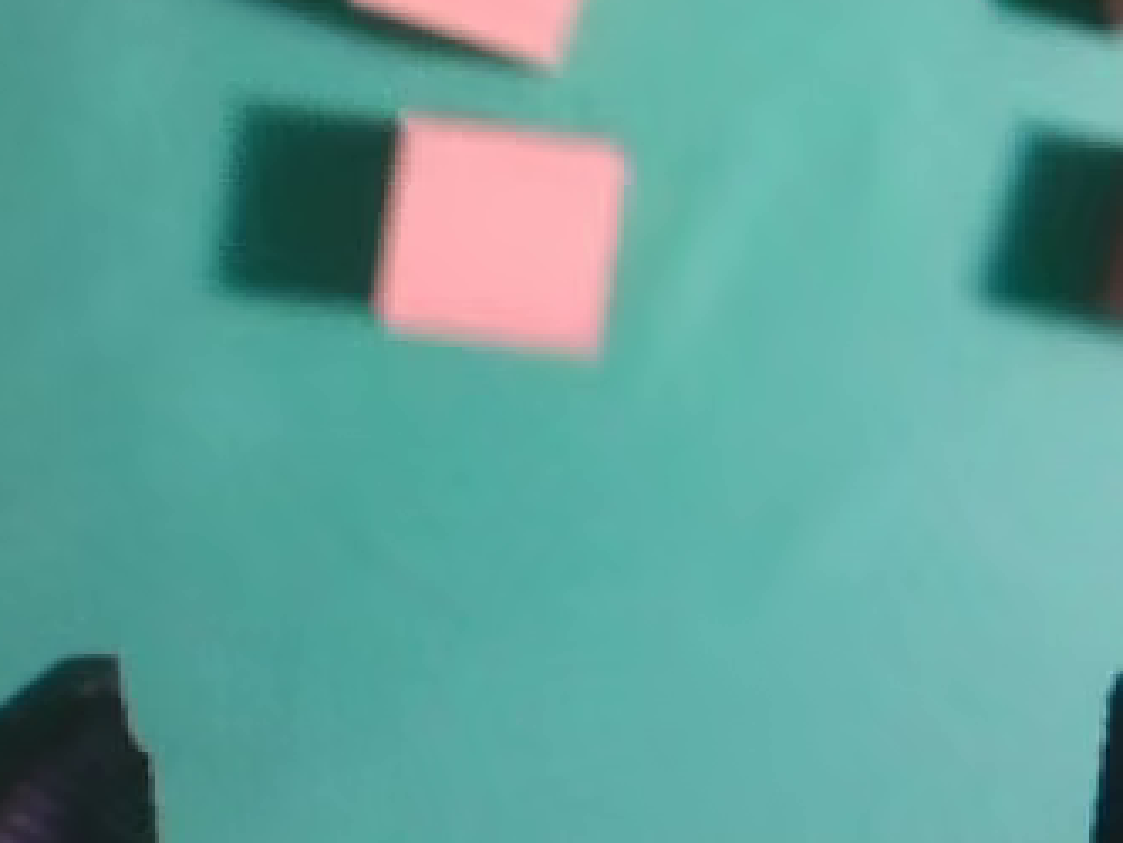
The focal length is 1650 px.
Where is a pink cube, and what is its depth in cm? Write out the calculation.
Location: (500, 214)
Edge pixels: (385, 219), (615, 252)
Span in the image = √((615 - 385)² + (252 - 219)²) = 232 px
Real span ≈ 3.2 cm
Depth = focal length · real span / span in the image = 1650 · 3.2 / 232 = 22.8 cm
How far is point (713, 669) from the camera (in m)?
0.267
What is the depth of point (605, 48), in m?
0.255
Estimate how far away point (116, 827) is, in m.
0.109
